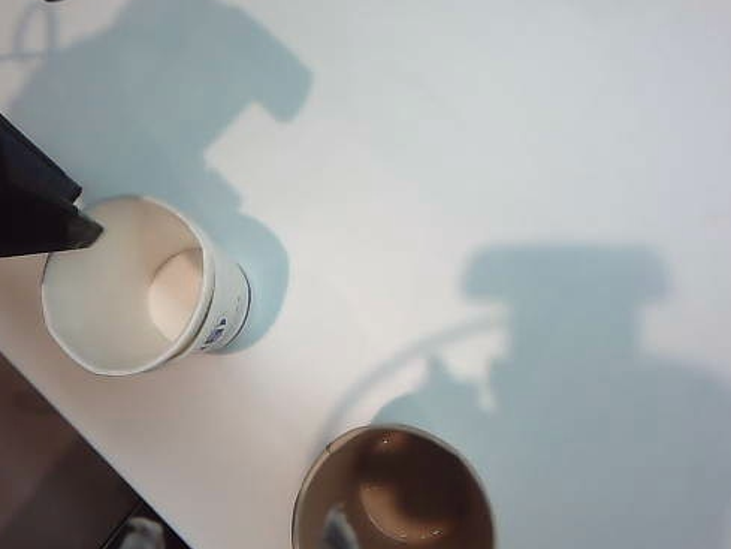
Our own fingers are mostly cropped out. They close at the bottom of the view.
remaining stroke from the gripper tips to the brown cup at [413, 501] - 158 millimeters.
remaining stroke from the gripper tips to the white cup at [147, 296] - 254 millimeters.
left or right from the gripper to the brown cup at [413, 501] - Right.
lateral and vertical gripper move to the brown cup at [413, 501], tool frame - Right by 56 millimeters, then down by 188 millimeters.
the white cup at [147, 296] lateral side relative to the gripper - Left.
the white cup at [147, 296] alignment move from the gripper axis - Left by 87 millimeters, then down by 137 millimeters.
